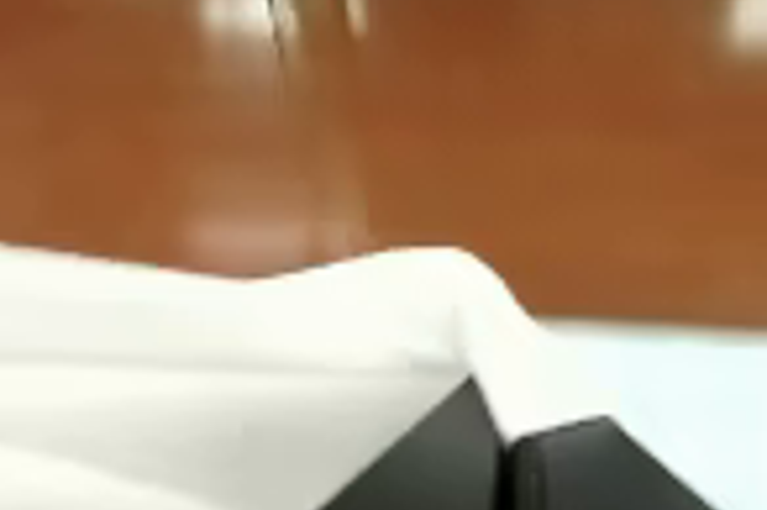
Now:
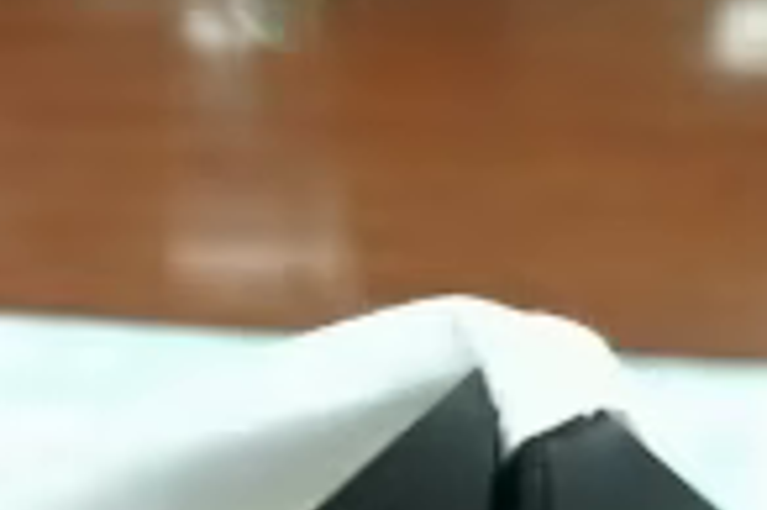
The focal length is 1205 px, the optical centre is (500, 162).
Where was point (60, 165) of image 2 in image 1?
[72, 149]
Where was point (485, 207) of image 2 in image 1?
[498, 186]
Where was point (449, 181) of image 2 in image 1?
[461, 160]
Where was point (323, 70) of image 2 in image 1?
[333, 52]
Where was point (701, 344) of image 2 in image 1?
[716, 319]
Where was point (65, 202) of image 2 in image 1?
[79, 185]
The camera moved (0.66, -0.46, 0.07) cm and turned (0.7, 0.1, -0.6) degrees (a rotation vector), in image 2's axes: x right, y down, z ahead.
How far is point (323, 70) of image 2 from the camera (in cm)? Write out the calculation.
In image 1: (333, 52)
Lens distortion: small
Without the rotation = (333, 52) rotated by (-0.7, -0.1, 0.6) degrees = (332, 65)
Disparity in x = 332 - 323 = 9 px, too small to triangulate
Estimated depth ≈ 100.6 cm
